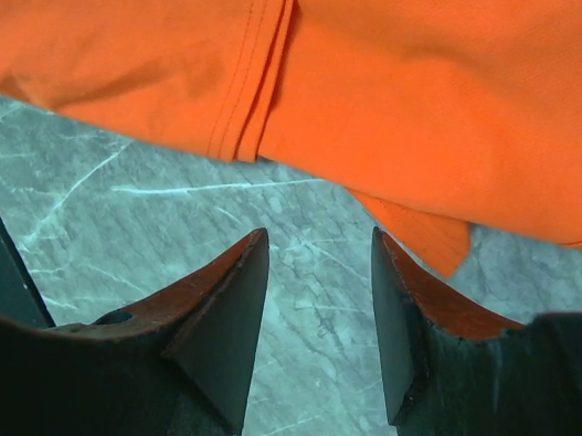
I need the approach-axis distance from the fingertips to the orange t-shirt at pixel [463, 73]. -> 7.5 centimeters.
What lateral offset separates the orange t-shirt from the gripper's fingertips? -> Right: 6.0 centimeters.
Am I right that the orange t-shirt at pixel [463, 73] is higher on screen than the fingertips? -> Yes.
